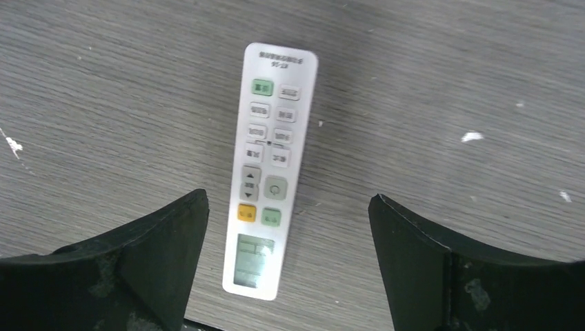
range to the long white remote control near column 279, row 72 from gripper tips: 6.2 centimetres
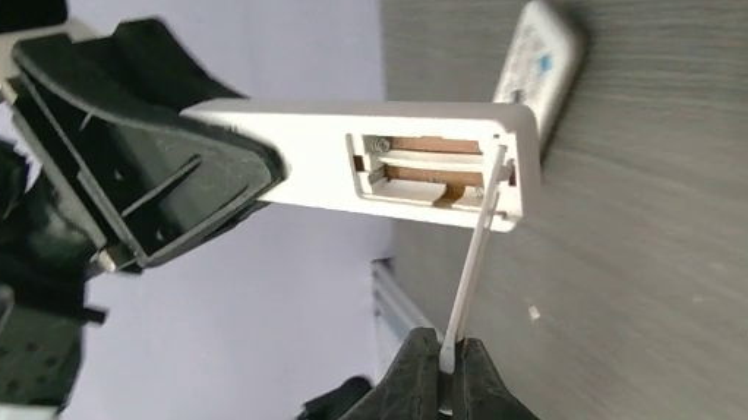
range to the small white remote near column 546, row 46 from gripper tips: 24.8 centimetres
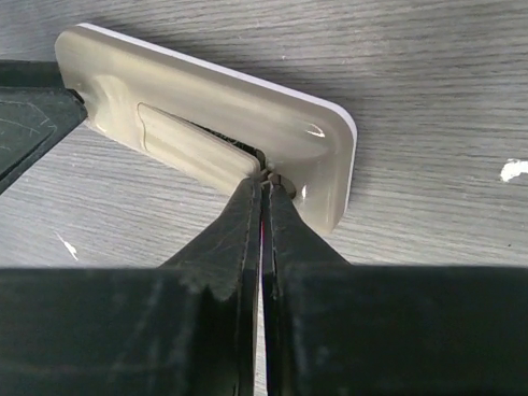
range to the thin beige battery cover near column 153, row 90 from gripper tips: 5.5 centimetres
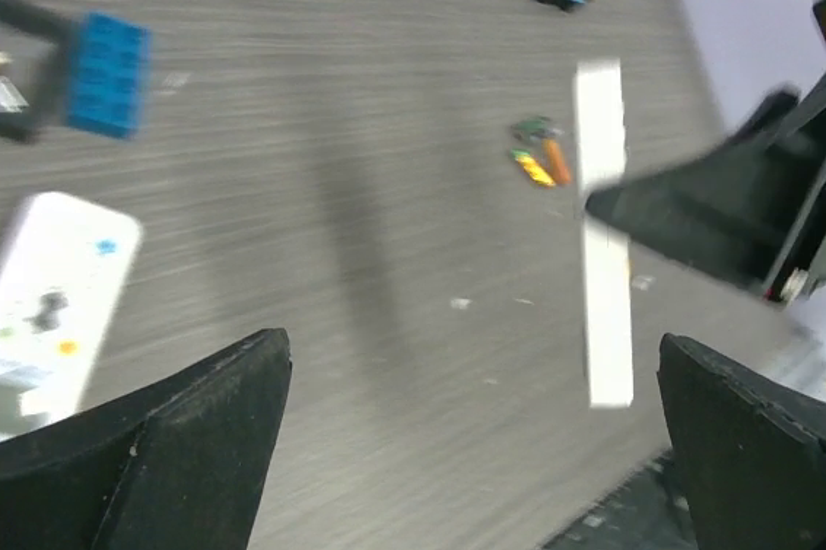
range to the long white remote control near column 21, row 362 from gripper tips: 24.6 centimetres
